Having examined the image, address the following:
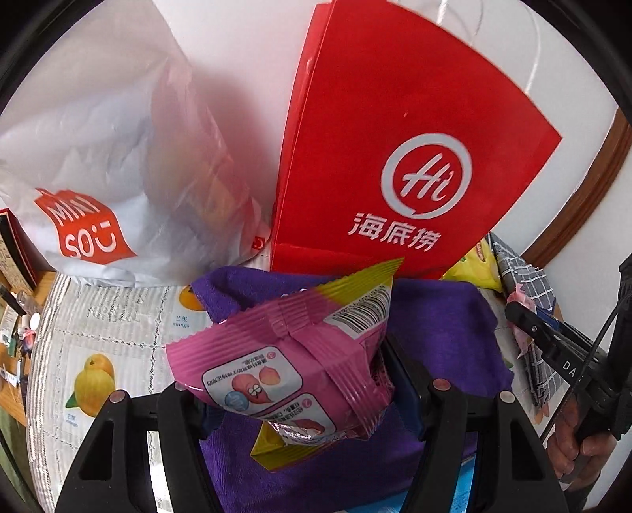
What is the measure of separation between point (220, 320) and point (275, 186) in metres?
0.187

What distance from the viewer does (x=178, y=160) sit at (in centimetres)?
12.6

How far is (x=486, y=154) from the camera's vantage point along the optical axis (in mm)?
144

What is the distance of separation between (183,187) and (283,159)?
9.6 cm

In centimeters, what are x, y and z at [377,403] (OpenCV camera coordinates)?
(2.3, 4.5, 7.4)

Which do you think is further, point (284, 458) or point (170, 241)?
point (170, 241)

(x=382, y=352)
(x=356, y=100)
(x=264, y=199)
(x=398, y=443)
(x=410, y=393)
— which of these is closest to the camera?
(x=410, y=393)

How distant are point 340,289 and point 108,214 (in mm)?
161

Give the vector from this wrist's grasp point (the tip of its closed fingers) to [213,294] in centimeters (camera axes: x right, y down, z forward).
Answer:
(-7.9, -1.9, 5.6)

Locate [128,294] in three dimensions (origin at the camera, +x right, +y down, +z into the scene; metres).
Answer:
(-0.195, 0.022, 0.205)

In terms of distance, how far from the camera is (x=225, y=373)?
2.66 inches

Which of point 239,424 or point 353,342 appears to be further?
point 239,424

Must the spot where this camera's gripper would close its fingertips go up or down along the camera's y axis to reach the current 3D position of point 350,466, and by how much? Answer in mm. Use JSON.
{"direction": "down", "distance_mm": 129}

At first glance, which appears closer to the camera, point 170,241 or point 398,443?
point 170,241

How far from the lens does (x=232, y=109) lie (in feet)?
0.667

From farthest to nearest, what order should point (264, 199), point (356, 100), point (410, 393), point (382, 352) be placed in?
point (264, 199) → point (356, 100) → point (382, 352) → point (410, 393)

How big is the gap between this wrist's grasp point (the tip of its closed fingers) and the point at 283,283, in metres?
0.103

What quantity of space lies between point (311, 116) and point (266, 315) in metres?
0.125

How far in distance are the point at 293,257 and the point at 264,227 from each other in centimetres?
7.8

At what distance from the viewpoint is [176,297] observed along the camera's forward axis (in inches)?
8.64

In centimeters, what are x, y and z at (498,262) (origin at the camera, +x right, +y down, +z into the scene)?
(34.2, -2.2, 35.1)

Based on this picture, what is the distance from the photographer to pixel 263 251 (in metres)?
0.285

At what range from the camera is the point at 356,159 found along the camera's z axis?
16.0 centimetres

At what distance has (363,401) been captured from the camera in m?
0.072

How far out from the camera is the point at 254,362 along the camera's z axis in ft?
0.232

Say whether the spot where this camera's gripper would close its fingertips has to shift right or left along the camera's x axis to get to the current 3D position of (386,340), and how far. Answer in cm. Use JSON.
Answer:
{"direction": "right", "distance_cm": 3.2}

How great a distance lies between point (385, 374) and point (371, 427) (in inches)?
0.88
